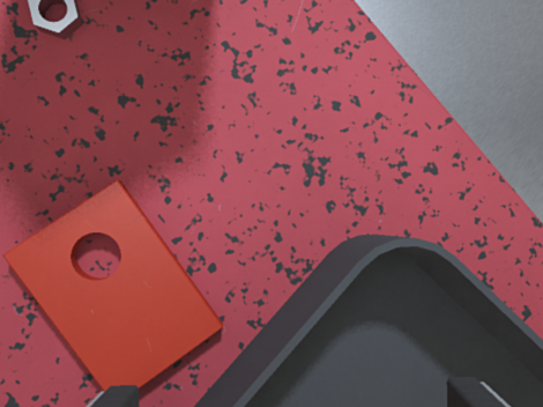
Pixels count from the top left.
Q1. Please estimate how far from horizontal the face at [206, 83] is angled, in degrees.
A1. 0

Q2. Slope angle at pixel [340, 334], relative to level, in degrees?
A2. 0

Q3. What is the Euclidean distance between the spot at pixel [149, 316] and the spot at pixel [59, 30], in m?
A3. 0.113

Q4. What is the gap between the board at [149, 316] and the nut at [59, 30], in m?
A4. 0.059

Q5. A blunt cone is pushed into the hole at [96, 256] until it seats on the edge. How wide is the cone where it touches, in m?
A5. 0.018

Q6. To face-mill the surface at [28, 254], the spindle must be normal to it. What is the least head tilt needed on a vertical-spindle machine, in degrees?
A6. 0

